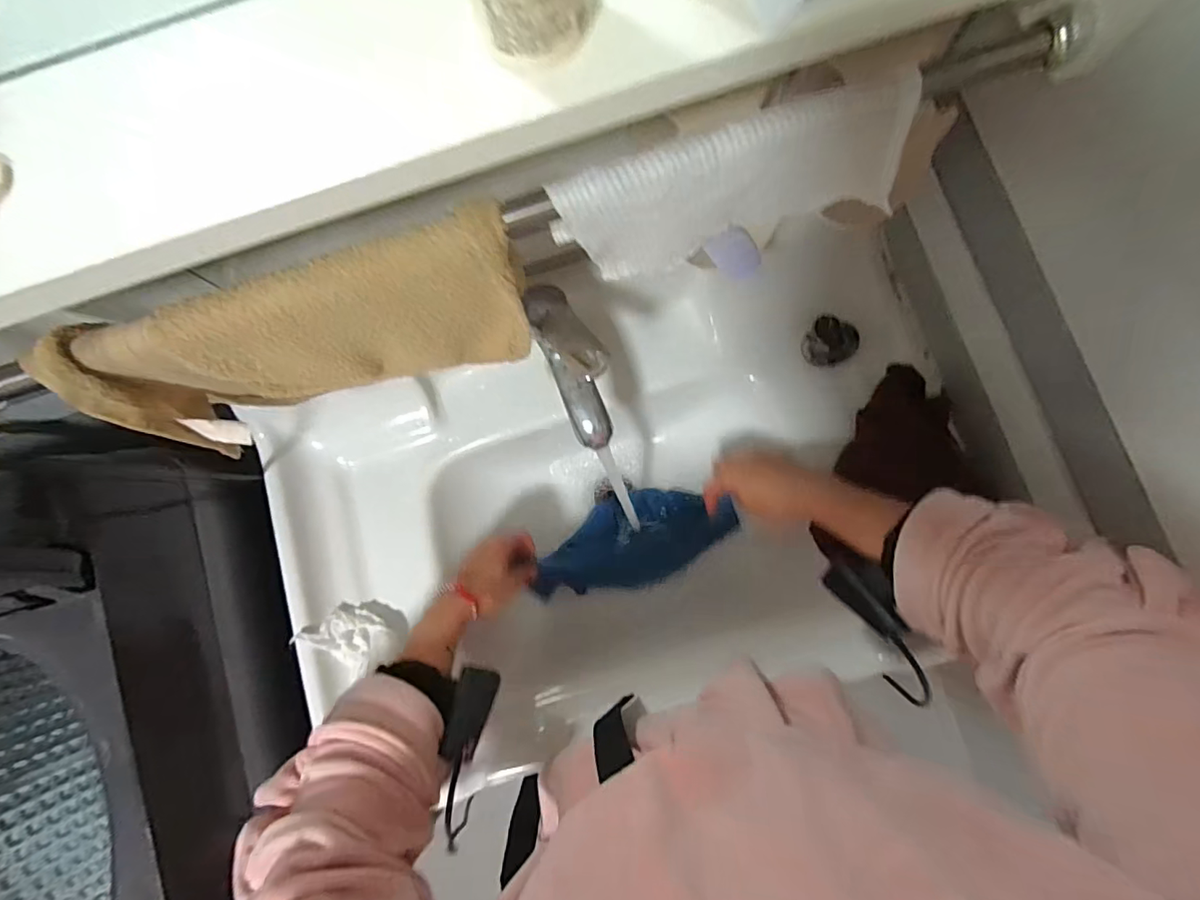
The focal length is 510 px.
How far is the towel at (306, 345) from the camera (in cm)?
35.6
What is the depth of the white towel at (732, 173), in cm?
31.7
